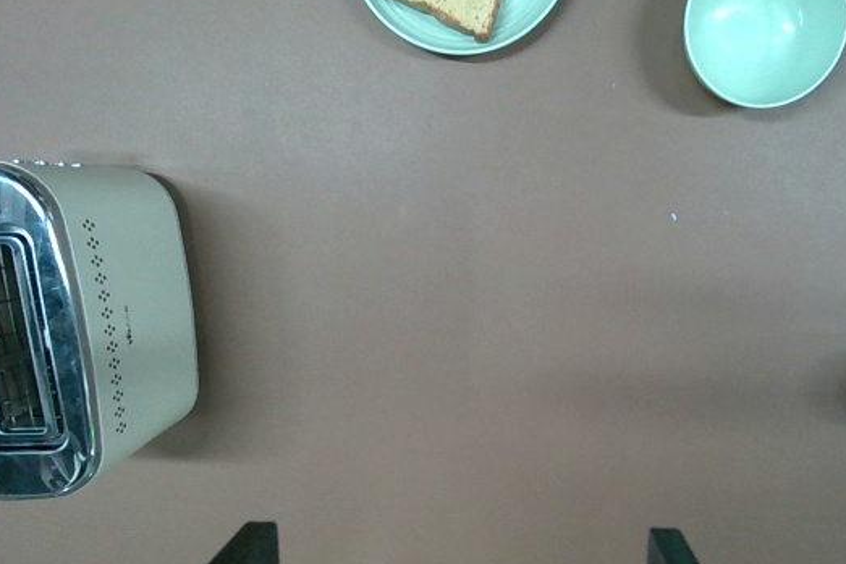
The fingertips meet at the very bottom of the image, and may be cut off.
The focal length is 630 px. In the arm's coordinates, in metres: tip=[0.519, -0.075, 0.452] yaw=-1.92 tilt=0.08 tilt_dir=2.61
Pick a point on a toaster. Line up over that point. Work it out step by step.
Toaster: at (86, 301)
Going straight down, the gripper lands at: (499, 310)
Offset right in the picture ≈ -0.296 m
Offset up in the picture ≈ 0.037 m
Picture right, in the arm's axes = (cos(yaw), sin(yaw)) = (cos(-1.92), sin(-1.92)) = (-0.342, -0.940)
Picture up, in the arm's axes = (-sin(yaw), cos(yaw)) = (0.940, -0.342)
Move = offset right * picture right + offset up * picture up = -0.296 * (-0.342, -0.940) + 0.037 * (0.940, -0.342) = (0.136, 0.266) m
Target = tip + move = (0.519, -0.075) + (0.136, 0.266) = (0.655, 0.191) m
Distance to move = sqrt(0.136^2 + 0.266^2) = 0.299 m
Lined up to begin with (within 0.02 m)? 0.299 >= 0.02, so no
